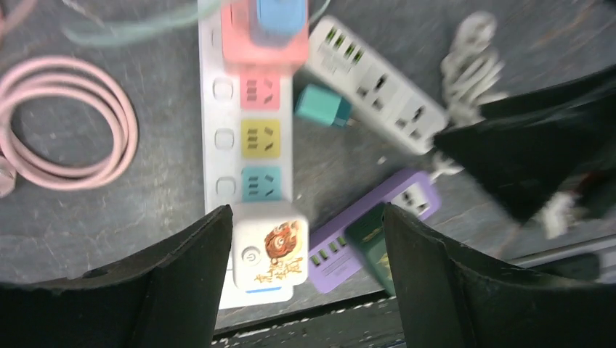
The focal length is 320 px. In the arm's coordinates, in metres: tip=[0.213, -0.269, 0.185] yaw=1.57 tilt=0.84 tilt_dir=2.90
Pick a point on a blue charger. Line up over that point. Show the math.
Blue charger: pixel (279, 16)
Spot straight below the gripper: (269, 185)
Error right in the image ~ -0.008 m, ignoring height (the point only appears right of the landing spot because of the viewpoint)
Error up in the image ~ 0.104 m
Image right, in the arm's axes = (cos(yaw), sin(yaw)) = (cos(1.57), sin(1.57)) = (0.001, 1.000)
Image up, in the arm's axes = (-sin(yaw), cos(yaw)) = (-1.000, 0.001)
Move = error right * image right + error up * image up = -0.008 * (0.001, 1.000) + 0.104 * (-1.000, 0.001) = (-0.104, -0.008) m
Target = tip + move = (0.213, -0.269) + (-0.104, -0.008) = (0.109, -0.277) m
Distance to move = sqrt((-0.104)**2 + (-0.008)**2) = 0.104 m
Lined up already (within 0.02 m)? 0.104 >= 0.02, so no
